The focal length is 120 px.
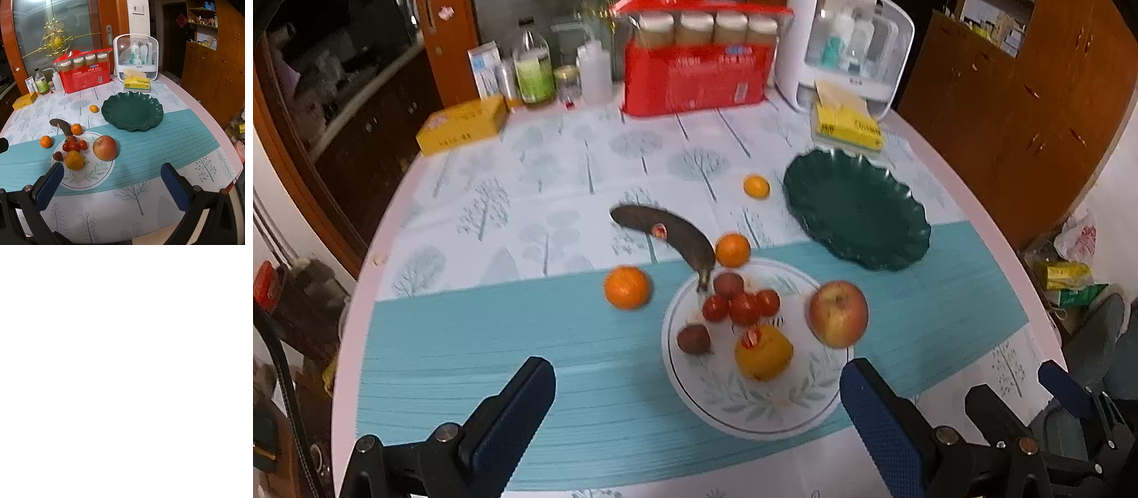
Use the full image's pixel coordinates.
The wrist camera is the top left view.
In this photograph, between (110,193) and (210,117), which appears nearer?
(110,193)

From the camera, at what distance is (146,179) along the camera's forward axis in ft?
0.875

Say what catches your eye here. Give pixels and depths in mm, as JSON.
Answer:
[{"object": "empty green plate", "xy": [132, 112], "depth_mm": 451}, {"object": "red apple", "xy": [105, 148], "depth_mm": 281}, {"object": "dark banana", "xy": [62, 125], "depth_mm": 379}, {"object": "orange fruit", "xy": [74, 160], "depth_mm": 260}, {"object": "white plate", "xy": [91, 179], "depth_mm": 267}]

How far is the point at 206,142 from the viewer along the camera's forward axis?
1.118ft

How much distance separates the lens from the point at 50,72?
61.9 cm

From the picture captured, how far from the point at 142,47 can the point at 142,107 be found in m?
0.401

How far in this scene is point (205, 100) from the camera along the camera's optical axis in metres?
1.620

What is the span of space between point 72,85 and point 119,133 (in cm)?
41.3

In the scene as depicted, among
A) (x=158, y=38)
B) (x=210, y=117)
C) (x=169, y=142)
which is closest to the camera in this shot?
(x=169, y=142)

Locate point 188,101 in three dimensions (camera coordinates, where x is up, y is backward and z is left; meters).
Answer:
(0.112, -0.525, -0.345)

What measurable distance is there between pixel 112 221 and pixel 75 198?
0.361ft

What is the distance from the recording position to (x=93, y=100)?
0.541 meters

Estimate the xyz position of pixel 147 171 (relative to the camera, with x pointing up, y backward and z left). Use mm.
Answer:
(-128, -284, -68)

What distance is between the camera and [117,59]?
574 mm

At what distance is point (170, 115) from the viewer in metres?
0.447

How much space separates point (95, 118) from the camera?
44.4cm

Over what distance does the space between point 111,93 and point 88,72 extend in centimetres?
17.9

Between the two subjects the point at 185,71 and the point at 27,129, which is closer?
the point at 27,129
